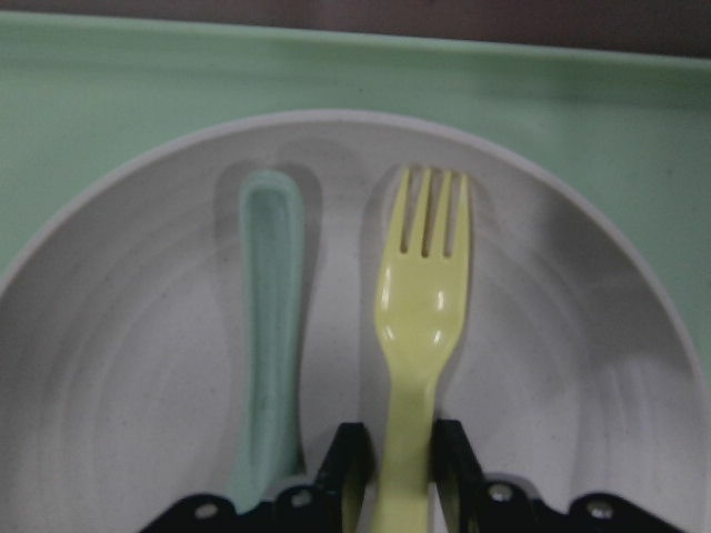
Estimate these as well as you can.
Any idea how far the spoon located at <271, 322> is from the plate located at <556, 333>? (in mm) I'd say 82 millimetres.
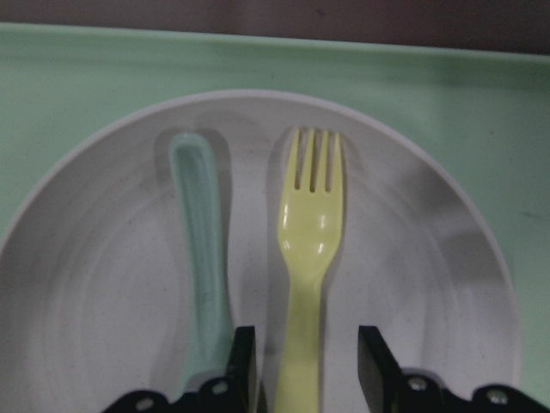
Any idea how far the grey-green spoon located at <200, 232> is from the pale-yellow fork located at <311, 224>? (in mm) I'd say 45 millimetres.
